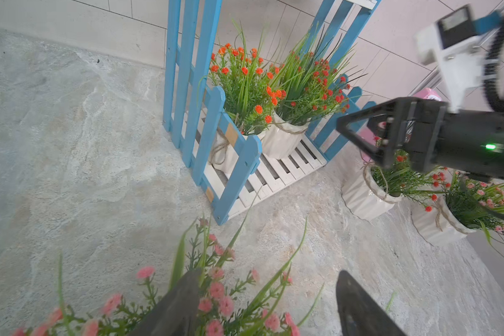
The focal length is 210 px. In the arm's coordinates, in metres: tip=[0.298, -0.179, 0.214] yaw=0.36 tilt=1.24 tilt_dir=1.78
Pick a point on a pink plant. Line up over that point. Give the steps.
Pink plant: pixel (111, 305)
Spot straight below the gripper: (198, 326)
Gap right in the picture ≈ -0.069 m
Gap up in the picture ≈ -0.005 m, after correcting for the viewing angle (in raw pixels, the point is above the landing spot)
Picture right, in the arm's axes = (cos(yaw), sin(yaw)) = (cos(0.36), sin(0.36)) = (0.936, 0.352)
Picture up, in the arm's axes = (-sin(yaw), cos(yaw)) = (-0.352, 0.936)
Move = gap right × picture right + gap up × picture up = -0.069 × (0.936, 0.352) + (-0.005) × (-0.352, 0.936) = (-0.063, -0.029) m
New position = tip + move = (0.298, -0.179) + (-0.063, -0.029) = (0.235, -0.208) m
Length of the move = √((-0.063)² + (-0.029)²) = 0.069 m
Lined up already (within 0.02 m)? 0.069 ≥ 0.02, so no
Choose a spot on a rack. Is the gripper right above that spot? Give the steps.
Rack: pixel (262, 175)
Spot straight below the gripper: (198, 326)
Gap right in the picture ≈ 0.067 m
Gap up in the picture ≈ 0.207 m
Picture right, in the arm's axes = (cos(yaw), sin(yaw)) = (cos(0.36), sin(0.36)) = (0.936, 0.352)
Picture up, in the arm's axes = (-sin(yaw), cos(yaw)) = (-0.352, 0.936)
Move = gap right × picture right + gap up × picture up = 0.067 × (0.936, 0.352) + 0.207 × (-0.352, 0.936) = (-0.010, 0.217) m
New position = tip + move = (0.298, -0.179) + (-0.010, 0.217) = (0.288, 0.038) m
Length of the move = √((-0.010)² + 0.217²) = 0.217 m
Lined up (within 0.02 m)? 0.217 ≥ 0.02, so no
